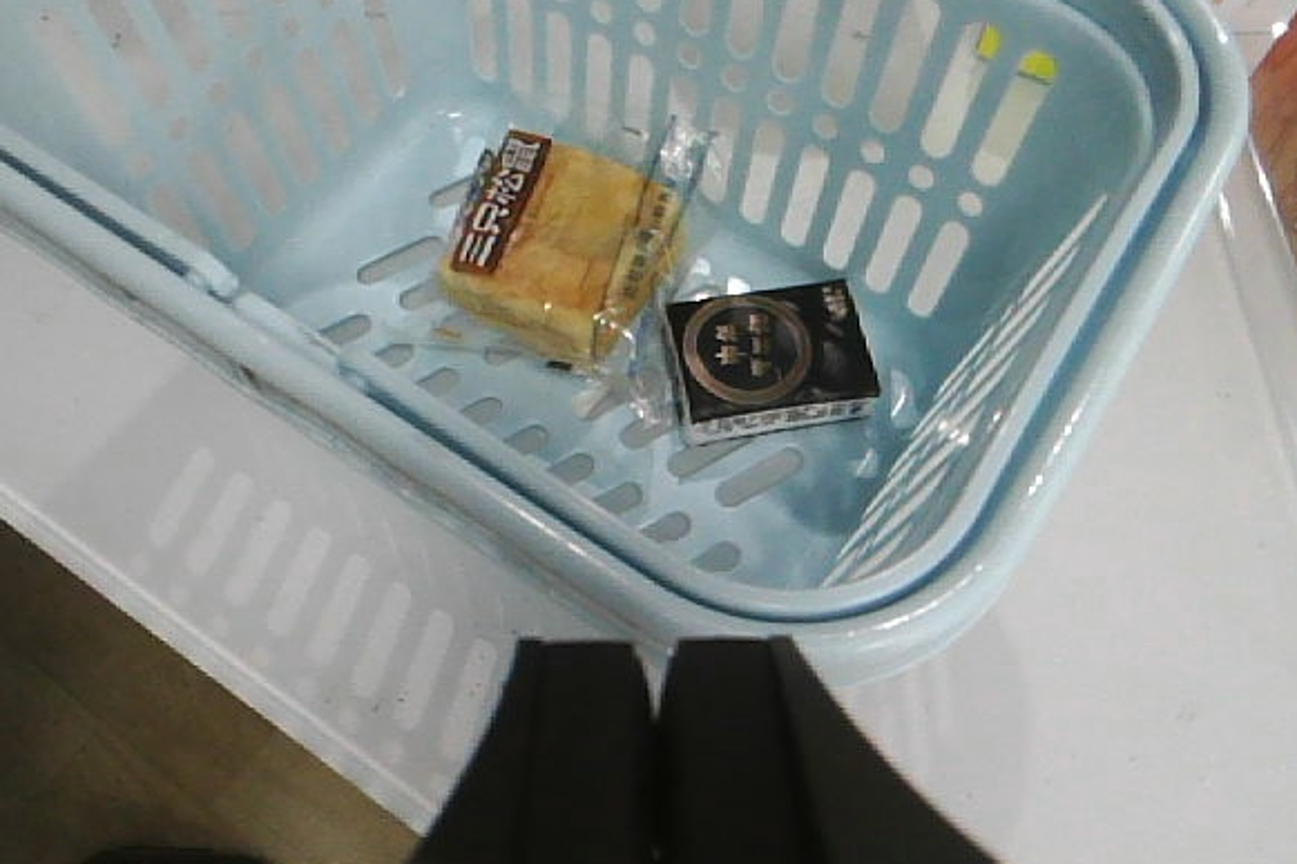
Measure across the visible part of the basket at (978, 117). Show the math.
Real span ≈ 23.7 cm
Edge pixels: (112, 292), (1164, 292)
Apparent span = 1164 − 112 = 1052 px
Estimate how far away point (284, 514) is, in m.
0.42
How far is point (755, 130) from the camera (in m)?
0.41
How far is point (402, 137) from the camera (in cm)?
47.8
